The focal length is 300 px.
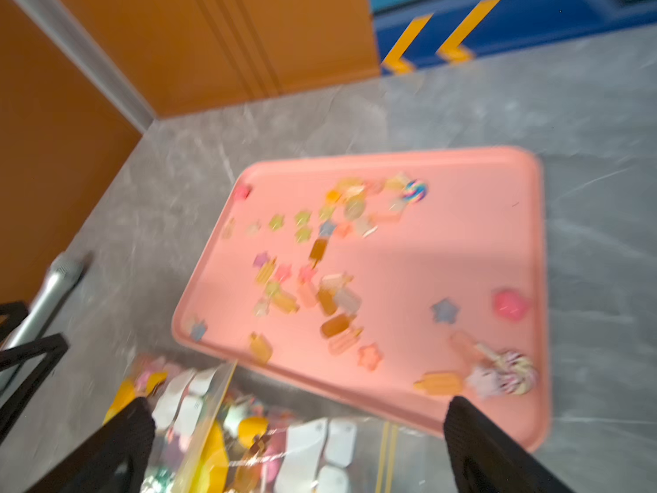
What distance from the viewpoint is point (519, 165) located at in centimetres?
32.6

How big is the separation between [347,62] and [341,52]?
18mm

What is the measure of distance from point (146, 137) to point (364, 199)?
61.2 centimetres

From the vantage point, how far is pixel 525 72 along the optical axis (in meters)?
0.398

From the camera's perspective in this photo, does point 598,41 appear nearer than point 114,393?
No

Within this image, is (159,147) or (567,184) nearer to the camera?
(567,184)

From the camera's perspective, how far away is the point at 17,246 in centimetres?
51.8

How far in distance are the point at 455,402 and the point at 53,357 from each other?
0.278 m

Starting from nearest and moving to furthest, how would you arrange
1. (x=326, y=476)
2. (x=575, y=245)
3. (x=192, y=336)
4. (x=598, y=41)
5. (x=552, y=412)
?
1. (x=326, y=476)
2. (x=552, y=412)
3. (x=575, y=245)
4. (x=192, y=336)
5. (x=598, y=41)

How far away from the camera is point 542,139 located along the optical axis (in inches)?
13.50

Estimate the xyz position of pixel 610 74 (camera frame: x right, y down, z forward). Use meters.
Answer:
(0.304, -0.175, 0.357)

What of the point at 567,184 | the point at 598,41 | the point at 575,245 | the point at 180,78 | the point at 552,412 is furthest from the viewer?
the point at 180,78

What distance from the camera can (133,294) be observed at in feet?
1.418

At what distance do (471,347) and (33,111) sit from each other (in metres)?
0.827

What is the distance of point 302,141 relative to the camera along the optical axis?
0.478 meters

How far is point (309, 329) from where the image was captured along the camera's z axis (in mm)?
311

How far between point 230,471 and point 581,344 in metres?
0.288

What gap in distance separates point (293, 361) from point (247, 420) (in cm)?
6.7

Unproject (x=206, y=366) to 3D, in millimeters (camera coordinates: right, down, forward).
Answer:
(-143, 129, 331)

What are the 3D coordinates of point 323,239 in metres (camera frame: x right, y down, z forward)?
(-0.008, -0.008, 0.361)

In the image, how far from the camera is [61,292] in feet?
1.535

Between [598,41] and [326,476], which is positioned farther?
[598,41]

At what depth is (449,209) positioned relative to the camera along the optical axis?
329 millimetres
